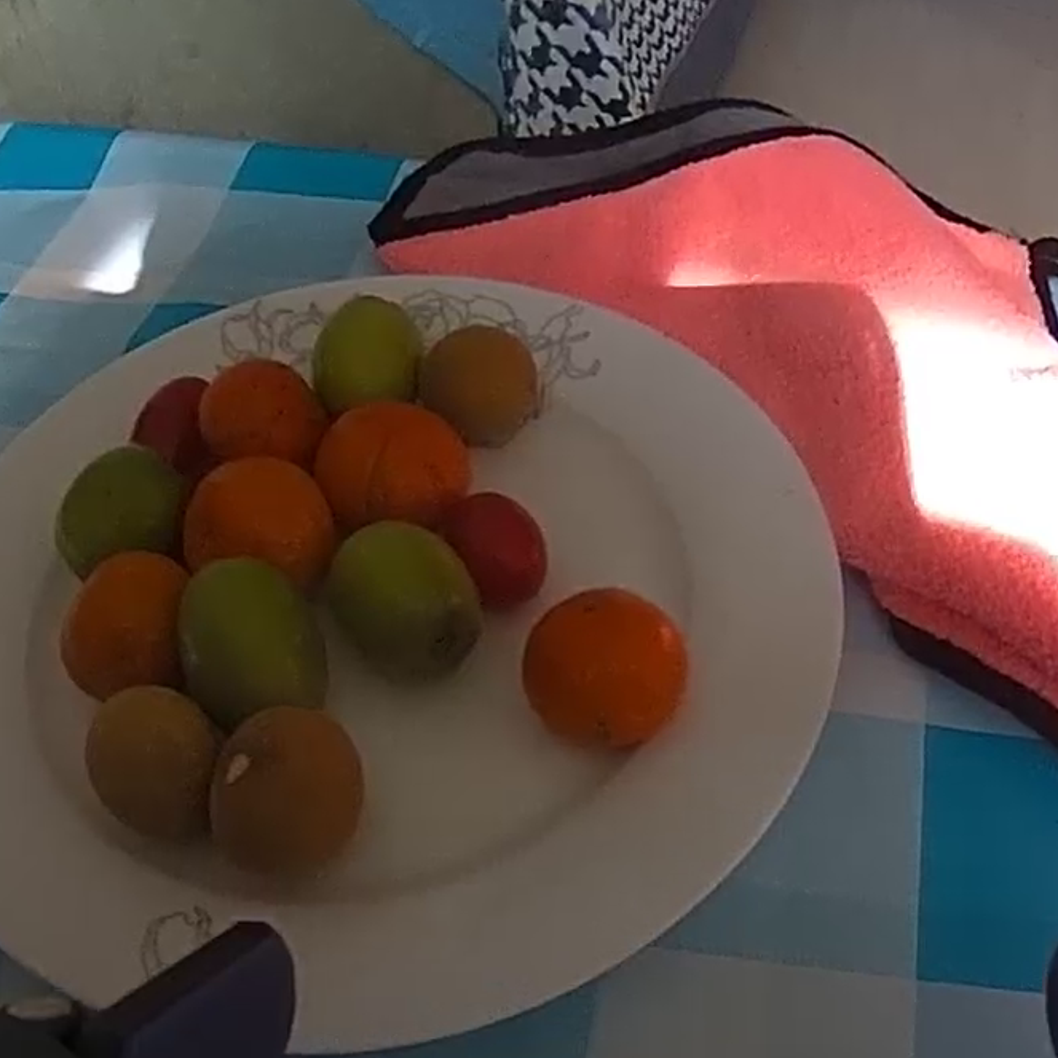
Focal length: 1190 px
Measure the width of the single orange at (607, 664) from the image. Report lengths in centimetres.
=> 3.1 centimetres
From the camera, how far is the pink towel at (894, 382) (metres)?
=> 0.267 metres
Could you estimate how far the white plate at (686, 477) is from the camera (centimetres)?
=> 26.7 centimetres
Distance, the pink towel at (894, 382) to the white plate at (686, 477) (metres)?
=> 0.053 metres
